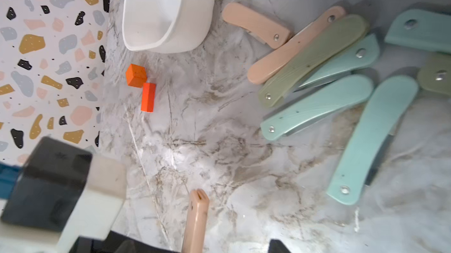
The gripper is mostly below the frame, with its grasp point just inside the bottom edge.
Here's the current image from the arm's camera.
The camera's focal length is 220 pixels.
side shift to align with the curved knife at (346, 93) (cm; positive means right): 11.2
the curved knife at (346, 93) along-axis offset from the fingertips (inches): 4.0
